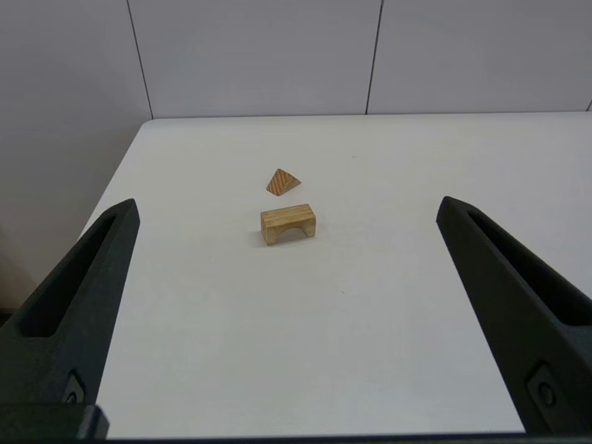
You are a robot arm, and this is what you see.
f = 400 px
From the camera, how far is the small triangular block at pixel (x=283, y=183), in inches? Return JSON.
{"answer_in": 21.9}
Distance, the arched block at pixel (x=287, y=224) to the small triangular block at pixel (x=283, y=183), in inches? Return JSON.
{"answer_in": 4.4}
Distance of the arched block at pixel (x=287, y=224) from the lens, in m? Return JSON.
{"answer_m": 0.459}
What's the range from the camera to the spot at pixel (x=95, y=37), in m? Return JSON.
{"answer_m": 0.644}
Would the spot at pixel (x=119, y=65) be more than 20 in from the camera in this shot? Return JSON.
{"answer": true}
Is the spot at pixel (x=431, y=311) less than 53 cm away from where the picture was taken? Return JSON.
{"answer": true}
